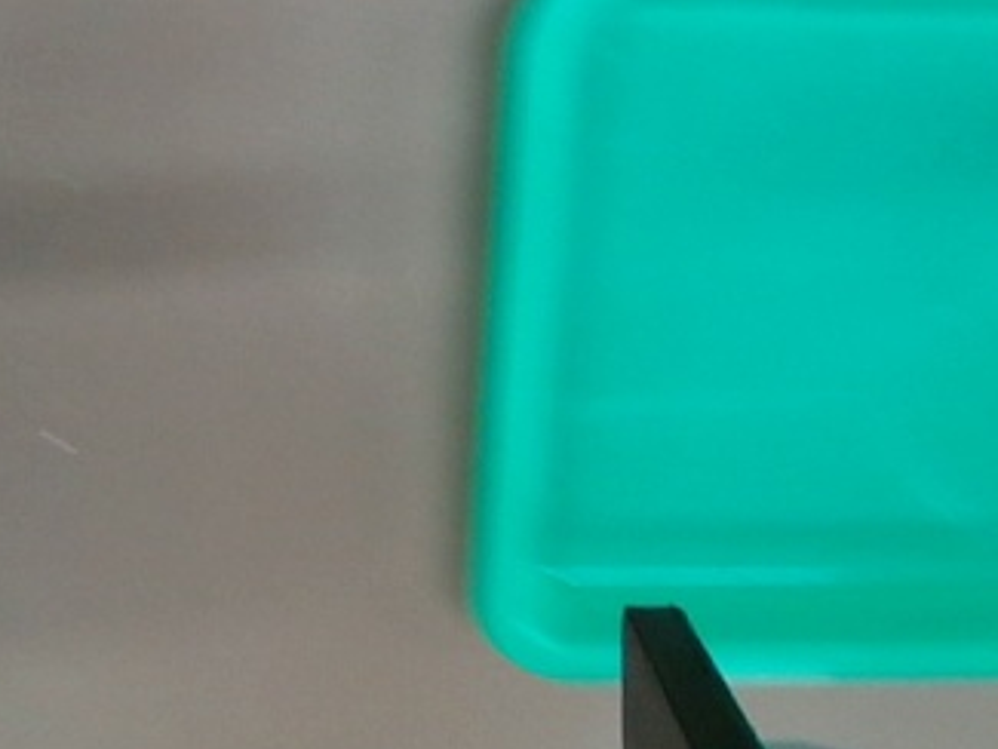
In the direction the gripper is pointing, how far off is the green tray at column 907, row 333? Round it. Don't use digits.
Twenty-five centimetres.
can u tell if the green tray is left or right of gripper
Right.
